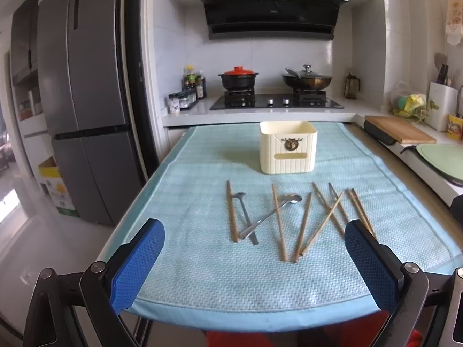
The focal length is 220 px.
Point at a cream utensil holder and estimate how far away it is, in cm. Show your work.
Position in the image: (286, 144)
Edges: (260, 147), (316, 147)
Apparent span = 316 − 260 = 56 px
Real span ≈ 16.2 cm
Depth = focal length × real span / apparent span = 220 × 16.2 / 56 = 63.6 cm
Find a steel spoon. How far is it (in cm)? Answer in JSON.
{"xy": [290, 197], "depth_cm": 52.7}
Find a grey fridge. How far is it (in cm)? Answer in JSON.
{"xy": [85, 156], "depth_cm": 110.3}
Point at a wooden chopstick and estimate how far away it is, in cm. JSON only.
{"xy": [308, 205], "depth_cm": 49.5}
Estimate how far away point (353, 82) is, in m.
1.37
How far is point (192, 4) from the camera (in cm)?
119.9
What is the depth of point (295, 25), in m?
1.24
